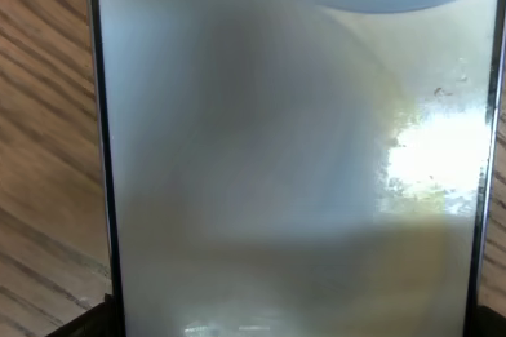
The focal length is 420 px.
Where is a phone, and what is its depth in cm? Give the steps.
Location: (300, 57)
Opposite edges: (103, 175), (489, 175)
Size in the image = 489 - 103 = 386 px
Real size: about 7.3 cm
Depth = focal length * real size / size in the image = 420 * 7.3 / 386 = 7.9 cm
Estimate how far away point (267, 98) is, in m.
0.076
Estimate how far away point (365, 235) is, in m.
0.082
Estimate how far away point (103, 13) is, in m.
0.073
